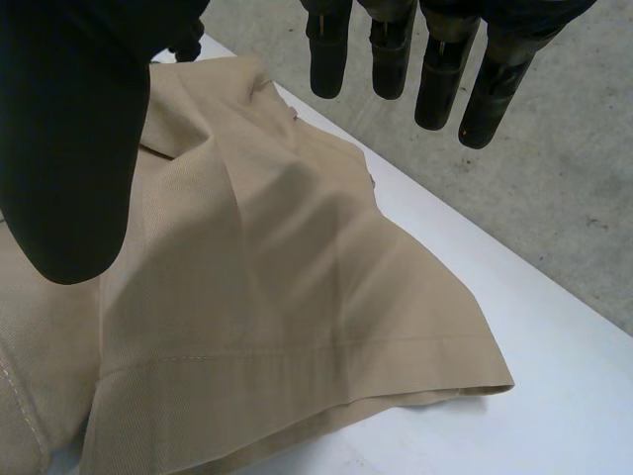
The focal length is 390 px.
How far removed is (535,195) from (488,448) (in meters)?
0.408

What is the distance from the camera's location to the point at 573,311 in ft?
1.897

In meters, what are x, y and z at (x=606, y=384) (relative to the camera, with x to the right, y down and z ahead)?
(0.370, 0.189, 0.486)

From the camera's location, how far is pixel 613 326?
0.593m

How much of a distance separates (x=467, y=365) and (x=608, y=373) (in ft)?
0.879

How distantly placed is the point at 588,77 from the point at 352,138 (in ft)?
1.206

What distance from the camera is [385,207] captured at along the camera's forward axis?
56.9 cm

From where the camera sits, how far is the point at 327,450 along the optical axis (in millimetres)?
307

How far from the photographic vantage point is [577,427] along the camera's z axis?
418 mm

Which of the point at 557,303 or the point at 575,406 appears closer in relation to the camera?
the point at 575,406

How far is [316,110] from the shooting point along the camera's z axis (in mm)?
759

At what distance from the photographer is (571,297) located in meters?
0.607

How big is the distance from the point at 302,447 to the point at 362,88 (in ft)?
1.971

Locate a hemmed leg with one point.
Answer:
(288, 318)

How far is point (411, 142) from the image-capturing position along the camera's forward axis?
2.255 ft

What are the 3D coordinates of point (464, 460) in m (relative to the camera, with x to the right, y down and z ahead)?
(0.134, 0.201, 0.342)

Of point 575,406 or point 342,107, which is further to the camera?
point 342,107
